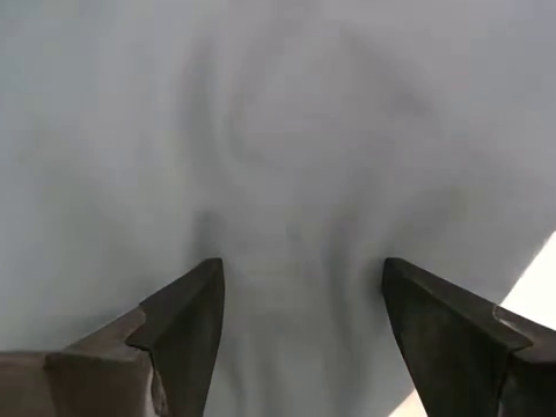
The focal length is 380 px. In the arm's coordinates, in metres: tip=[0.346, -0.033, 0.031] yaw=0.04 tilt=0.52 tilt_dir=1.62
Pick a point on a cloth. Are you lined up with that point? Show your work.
Cloth: pixel (302, 138)
Where the gripper would land: (300, 277)
Offset right in the picture: about 0.001 m
Offset up in the picture: about 0.045 m
Picture right, in the arm's axes = (cos(yaw), sin(yaw)) = (cos(0.04), sin(0.04)) = (0.999, 0.040)
Picture up, in the arm's axes = (-sin(yaw), cos(yaw)) = (-0.040, 0.999)
Move = offset right * picture right + offset up * picture up = 0.001 * (0.999, 0.040) + 0.045 * (-0.040, 0.999) = (-0.001, 0.045) m
Goal = tip + move = (0.346, -0.033) + (-0.001, 0.045) = (0.345, 0.012) m
Length of the move = sqrt((-0.001)^2 + 0.045^2) = 0.045 m
Lined up (within 0.02 m)? 0.045 >= 0.02, so no
